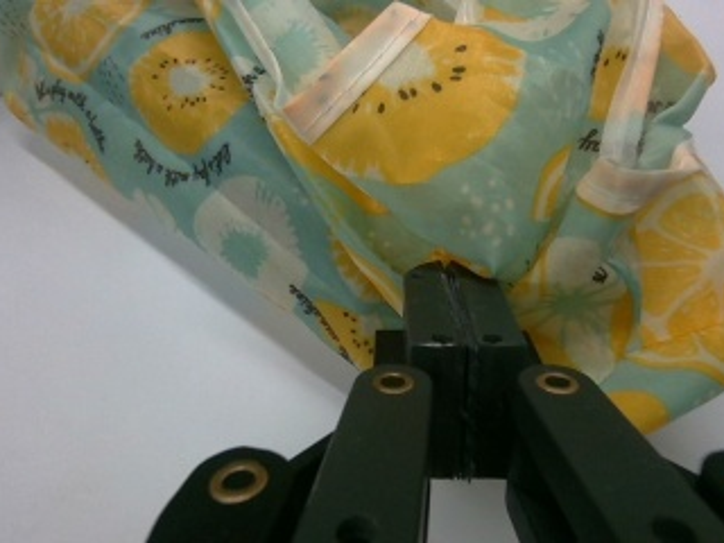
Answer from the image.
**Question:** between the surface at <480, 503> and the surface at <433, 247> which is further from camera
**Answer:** the surface at <480, 503>

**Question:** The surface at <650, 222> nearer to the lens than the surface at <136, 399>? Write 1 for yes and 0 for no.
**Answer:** 1

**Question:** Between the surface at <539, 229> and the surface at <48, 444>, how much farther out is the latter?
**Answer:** 47 millimetres

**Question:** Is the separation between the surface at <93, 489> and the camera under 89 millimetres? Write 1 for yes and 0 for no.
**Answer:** 0

